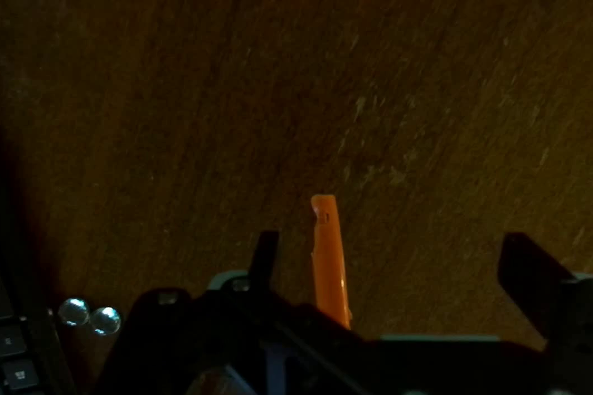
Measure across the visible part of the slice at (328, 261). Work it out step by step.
Physical size ≈ 1.8 cm
Edges: (312, 264), (344, 260)
Size in the image = sqrt((344 - 312)^2 + (264 - 260)^2) = 32 px
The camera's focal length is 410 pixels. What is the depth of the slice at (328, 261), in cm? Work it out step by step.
Distance from the camera = focal length * physical size / size in the image = 410 * 1.8 / 32 = 23.1 cm
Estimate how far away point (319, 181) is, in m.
0.250
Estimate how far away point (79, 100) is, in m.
0.230
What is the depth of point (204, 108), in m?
0.235
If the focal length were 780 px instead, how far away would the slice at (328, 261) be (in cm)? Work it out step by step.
Distance from the camera = focal length * physical size / size in the image = 780 * 1.8 / 32 = 43.9 cm
